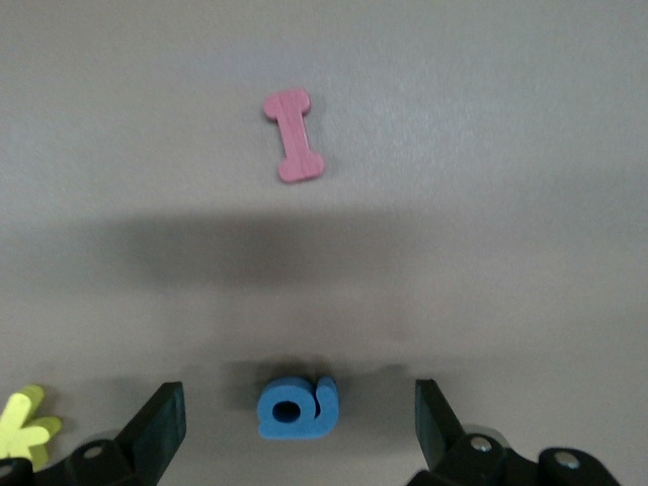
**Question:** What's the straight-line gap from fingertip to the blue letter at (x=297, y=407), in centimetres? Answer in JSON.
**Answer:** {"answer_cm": 0.8}

